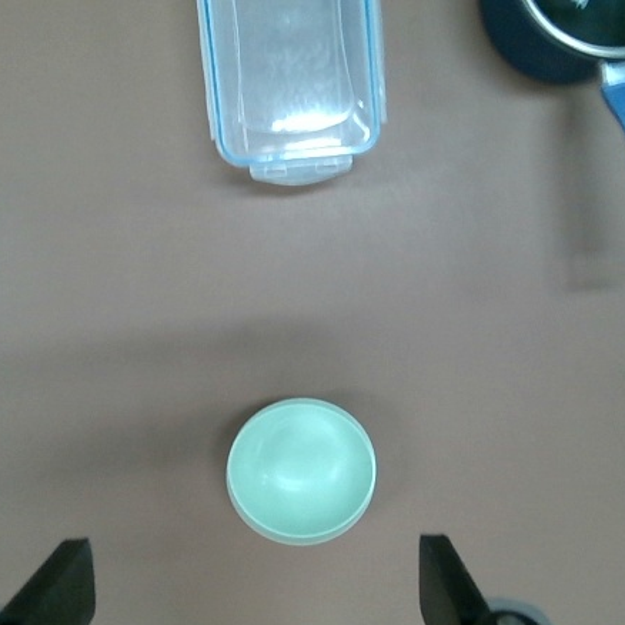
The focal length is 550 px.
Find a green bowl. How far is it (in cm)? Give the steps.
Location: (300, 467)
Opposite edges: (227, 471), (375, 471)
Apparent span = 375 − 227 = 148 px
Real span ≈ 14.0 cm
Distance = focal length × real span ÷ apparent span = 550 × 14.0 ÷ 148 = 52.0 cm
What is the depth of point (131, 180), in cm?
50.4
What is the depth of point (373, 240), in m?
0.513
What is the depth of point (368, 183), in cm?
50.5
